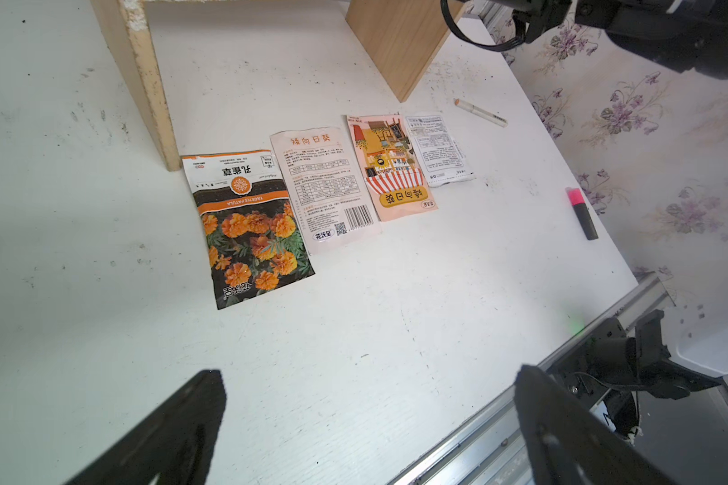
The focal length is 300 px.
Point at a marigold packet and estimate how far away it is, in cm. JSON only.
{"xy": [259, 259], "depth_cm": 35.6}
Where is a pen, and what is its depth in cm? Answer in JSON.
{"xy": [464, 105], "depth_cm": 63.0}
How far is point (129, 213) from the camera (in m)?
0.33
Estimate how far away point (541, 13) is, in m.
0.19
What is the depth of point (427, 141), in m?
0.55
